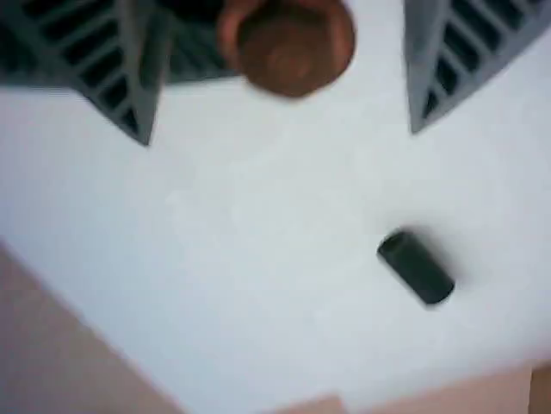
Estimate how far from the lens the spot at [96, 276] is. approx. 27.4 centimetres
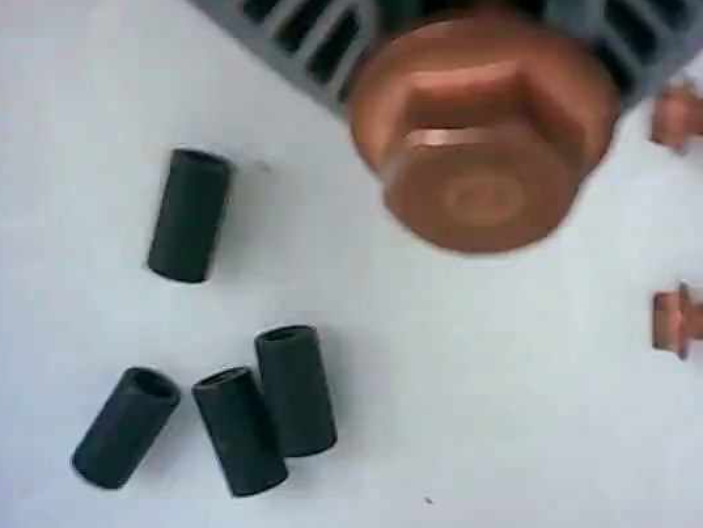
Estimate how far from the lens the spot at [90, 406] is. approx. 28.2 centimetres
